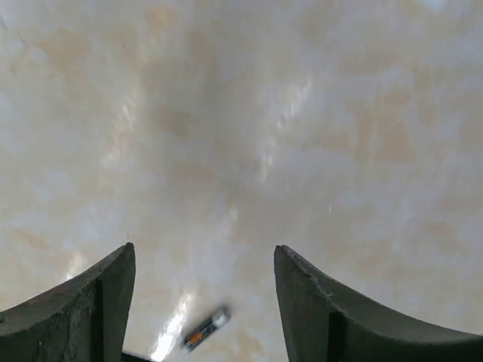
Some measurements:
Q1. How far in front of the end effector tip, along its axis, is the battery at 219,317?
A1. 0.6 inches

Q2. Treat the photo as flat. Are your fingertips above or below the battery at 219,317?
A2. above

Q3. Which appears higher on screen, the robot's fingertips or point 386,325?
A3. the robot's fingertips

